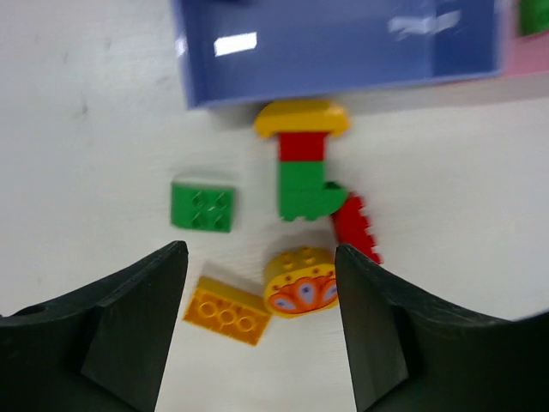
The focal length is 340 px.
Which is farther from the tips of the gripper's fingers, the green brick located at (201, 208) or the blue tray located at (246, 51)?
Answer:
The blue tray.
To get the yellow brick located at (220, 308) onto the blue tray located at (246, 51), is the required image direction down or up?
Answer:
Up.
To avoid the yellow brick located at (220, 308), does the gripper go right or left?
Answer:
Right.
